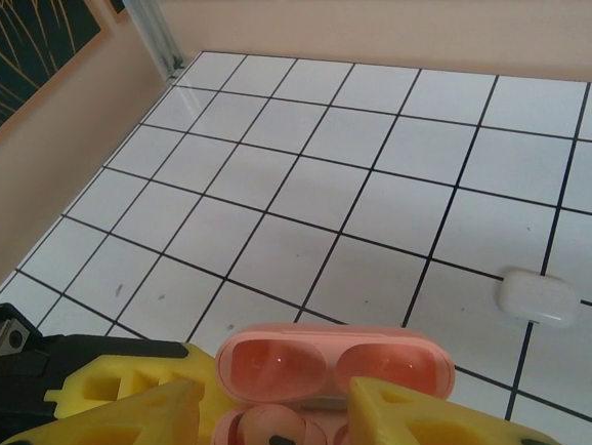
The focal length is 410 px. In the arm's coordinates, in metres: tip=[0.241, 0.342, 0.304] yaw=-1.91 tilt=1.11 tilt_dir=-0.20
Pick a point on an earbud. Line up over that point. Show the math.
Earbud: pixel (279, 441)
Going straight down, the gripper lands at: (284, 411)
Offset right in the picture ≈ -0.002 m
Offset up in the picture ≈ -0.007 m
Picture right, in the arm's axes = (cos(yaw), sin(yaw)) = (cos(-1.91), sin(-1.91)) = (-0.333, -0.943)
Picture up, in the arm's axes = (-sin(yaw), cos(yaw)) = (0.943, -0.333)
Move = offset right × picture right + offset up × picture up = -0.002 × (-0.333, -0.943) + (-0.007) × (0.943, -0.333) = (-0.006, 0.004) m
New position = tip + move = (0.241, 0.342) + (-0.006, 0.004) = (0.235, 0.346) m
Distance to move = √((-0.006)² + 0.004²) = 0.007 m
Lined up before the move (within 0.02 m)? 0.007 < 0.02, so yes
